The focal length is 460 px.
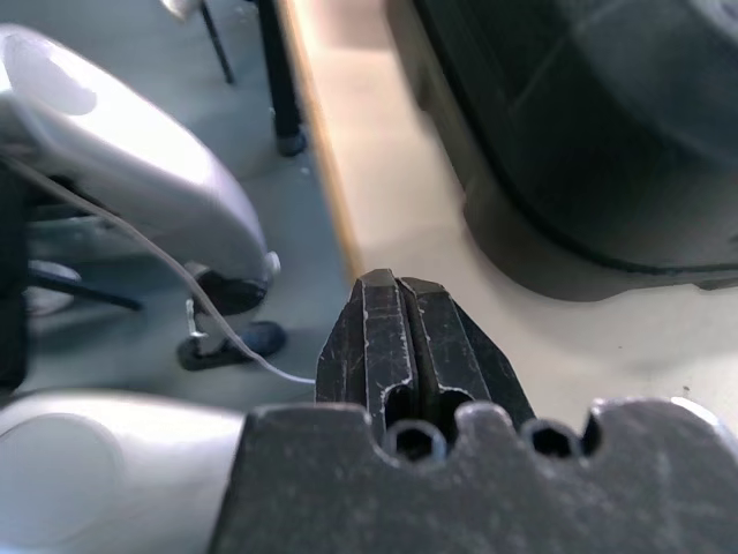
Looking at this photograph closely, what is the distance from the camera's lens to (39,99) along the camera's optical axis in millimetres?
278

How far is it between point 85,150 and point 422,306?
1.036 ft

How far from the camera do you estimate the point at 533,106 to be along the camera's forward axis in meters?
0.13

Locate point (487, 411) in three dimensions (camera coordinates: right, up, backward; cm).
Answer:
(1.5, -1.7, -5.5)

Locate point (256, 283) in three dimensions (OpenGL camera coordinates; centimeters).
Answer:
(-12.5, -1.1, -54.2)

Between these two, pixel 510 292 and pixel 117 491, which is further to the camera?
pixel 117 491

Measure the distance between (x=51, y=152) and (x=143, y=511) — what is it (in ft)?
0.75

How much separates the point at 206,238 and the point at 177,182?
72 millimetres

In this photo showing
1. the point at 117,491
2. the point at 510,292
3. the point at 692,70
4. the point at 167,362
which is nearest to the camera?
the point at 692,70

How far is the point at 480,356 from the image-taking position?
0.07 m

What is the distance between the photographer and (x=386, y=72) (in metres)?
0.22

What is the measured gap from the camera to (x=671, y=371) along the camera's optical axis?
0.15m

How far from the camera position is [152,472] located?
23.2 cm

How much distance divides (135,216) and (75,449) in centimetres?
19.8

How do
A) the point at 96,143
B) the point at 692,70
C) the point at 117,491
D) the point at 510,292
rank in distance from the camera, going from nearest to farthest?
the point at 692,70 < the point at 510,292 < the point at 117,491 < the point at 96,143

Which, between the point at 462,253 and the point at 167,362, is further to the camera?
the point at 167,362

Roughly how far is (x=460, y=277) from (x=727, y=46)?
0.306 feet

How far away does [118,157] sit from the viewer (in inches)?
12.84

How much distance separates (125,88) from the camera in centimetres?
35.7

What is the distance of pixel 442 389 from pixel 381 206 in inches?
4.95

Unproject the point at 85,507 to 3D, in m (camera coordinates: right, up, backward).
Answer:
(-0.132, -0.112, -0.214)

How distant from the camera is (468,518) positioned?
0.138 feet

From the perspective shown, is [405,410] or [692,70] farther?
[692,70]
